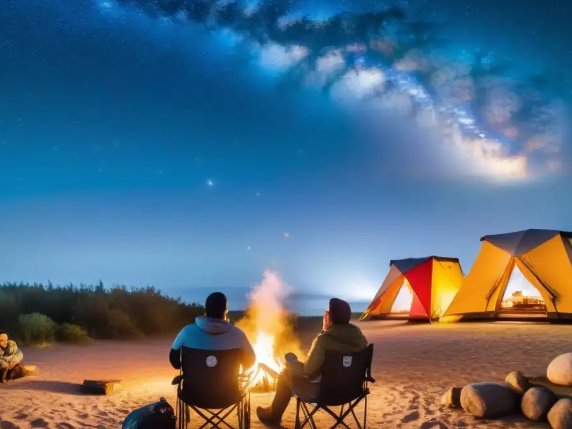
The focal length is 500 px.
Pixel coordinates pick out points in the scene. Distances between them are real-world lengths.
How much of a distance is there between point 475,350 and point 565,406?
517 cm

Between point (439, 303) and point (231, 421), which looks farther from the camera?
point (439, 303)

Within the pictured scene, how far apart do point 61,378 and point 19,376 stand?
63 centimetres

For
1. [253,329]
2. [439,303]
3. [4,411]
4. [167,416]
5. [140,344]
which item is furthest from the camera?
[439,303]

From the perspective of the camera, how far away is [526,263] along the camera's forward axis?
14.3 m

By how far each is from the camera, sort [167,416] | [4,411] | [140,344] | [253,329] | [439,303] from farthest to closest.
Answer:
[439,303]
[140,344]
[253,329]
[4,411]
[167,416]

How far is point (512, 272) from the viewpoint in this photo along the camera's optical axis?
14.8 metres

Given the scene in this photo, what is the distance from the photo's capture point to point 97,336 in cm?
1480

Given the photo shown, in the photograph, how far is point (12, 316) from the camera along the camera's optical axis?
1386 cm

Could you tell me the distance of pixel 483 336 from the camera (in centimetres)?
1165

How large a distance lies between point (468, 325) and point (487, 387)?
954 cm

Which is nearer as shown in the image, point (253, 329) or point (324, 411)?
point (324, 411)

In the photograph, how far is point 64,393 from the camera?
6886 millimetres

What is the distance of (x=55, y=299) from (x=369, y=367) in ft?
49.0

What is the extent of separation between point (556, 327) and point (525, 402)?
891 cm

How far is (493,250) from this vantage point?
15264 mm

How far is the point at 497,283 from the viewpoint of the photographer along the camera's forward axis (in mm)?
14833

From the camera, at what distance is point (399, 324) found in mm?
16655

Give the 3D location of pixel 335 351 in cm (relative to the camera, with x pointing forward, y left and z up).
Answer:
(451, -45, -124)

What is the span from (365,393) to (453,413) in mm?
1538

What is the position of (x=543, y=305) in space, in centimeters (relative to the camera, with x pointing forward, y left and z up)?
(1626, -843, -299)

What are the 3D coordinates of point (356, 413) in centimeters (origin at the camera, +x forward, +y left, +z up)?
(582, -83, -233)

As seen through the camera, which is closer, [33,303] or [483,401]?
[483,401]
